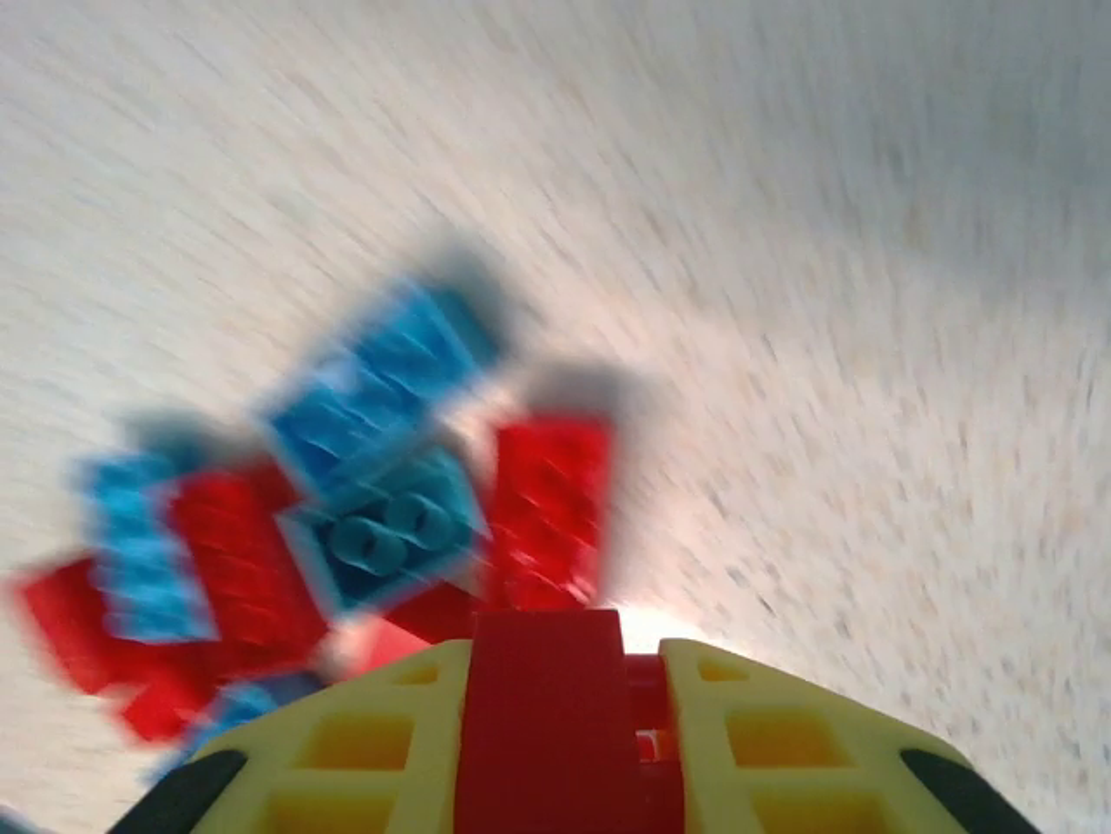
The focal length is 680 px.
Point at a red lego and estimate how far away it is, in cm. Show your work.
Pixel: (547, 713)
Edges: (462, 722), (634, 722)
Span in the image = 634 - 462 = 172 px
Real span ≈ 1.9 cm
Depth = focal length * real span / span in the image = 680 * 1.9 / 172 = 7.5 cm
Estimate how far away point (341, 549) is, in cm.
18.7
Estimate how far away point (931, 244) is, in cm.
16.5
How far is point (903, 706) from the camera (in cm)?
18.8
